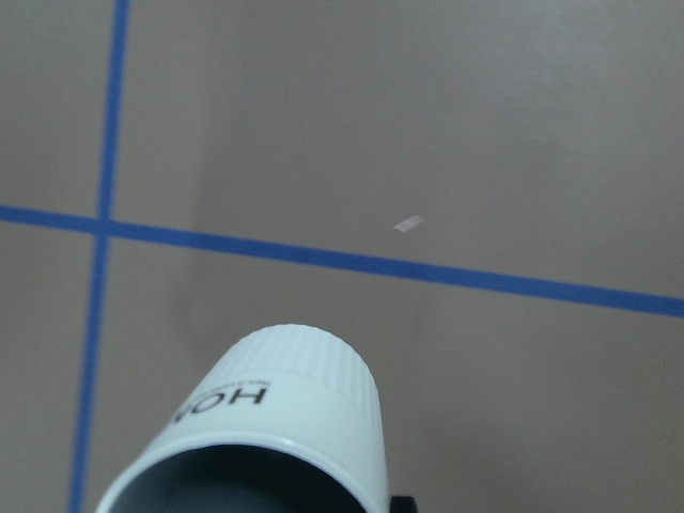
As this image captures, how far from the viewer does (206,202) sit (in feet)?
0.99

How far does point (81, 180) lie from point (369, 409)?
0.862ft

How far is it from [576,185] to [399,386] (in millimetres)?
150

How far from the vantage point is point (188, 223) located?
30.3 centimetres

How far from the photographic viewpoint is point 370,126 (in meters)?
0.29

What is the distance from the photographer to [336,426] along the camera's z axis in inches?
4.62

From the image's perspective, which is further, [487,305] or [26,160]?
[26,160]

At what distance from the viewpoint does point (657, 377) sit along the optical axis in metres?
0.27

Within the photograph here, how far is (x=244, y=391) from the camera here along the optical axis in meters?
0.12

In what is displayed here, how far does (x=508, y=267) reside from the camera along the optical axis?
278 millimetres

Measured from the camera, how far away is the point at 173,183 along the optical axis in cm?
30.4

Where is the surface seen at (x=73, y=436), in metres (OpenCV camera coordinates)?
(-0.173, 0.116, 0.315)

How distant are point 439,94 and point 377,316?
133 millimetres

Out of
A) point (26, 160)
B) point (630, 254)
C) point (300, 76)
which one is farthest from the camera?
point (26, 160)

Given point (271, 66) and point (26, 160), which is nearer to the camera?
point (271, 66)

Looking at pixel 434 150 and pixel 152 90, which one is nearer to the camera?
pixel 434 150

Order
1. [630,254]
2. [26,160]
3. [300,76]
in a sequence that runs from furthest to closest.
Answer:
[26,160]
[300,76]
[630,254]

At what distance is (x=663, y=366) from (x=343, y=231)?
0.622 ft

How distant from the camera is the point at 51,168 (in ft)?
1.04

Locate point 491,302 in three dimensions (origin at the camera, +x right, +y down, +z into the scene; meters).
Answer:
(0.083, 0.027, 0.279)

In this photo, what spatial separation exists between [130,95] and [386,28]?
162mm

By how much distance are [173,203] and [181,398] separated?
0.12 m

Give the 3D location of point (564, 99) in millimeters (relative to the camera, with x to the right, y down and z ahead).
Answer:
(122, -86, 273)
